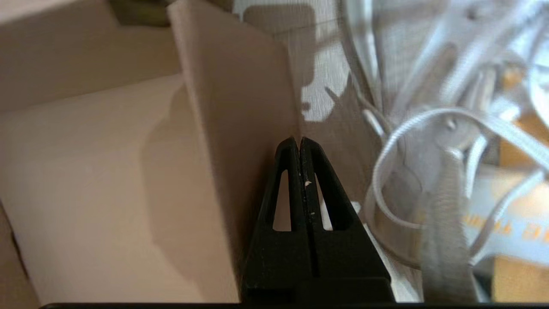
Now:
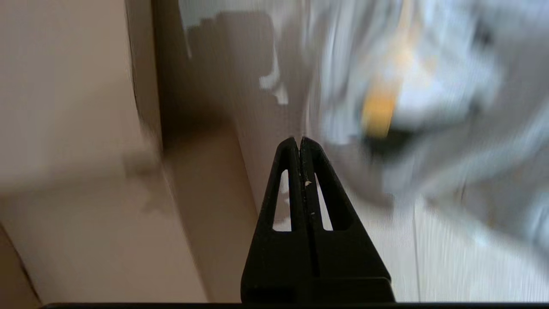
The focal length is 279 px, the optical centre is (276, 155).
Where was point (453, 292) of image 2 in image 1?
out of view
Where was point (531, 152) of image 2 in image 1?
out of view
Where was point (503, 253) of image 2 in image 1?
out of view
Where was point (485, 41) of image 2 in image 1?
out of view
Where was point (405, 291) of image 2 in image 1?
out of view
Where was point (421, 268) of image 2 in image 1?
out of view
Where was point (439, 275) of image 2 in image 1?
out of view
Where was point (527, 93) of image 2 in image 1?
out of view
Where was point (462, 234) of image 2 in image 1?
out of view
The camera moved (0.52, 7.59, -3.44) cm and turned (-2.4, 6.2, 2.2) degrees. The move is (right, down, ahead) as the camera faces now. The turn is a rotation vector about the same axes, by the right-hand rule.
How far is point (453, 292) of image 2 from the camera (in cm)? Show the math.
Same point in image 1: out of view, so can't triangulate
Depth ≈ 27.5 cm
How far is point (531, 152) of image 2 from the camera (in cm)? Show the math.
Same point in image 1: out of view, so can't triangulate
Depth ≈ 22.1 cm
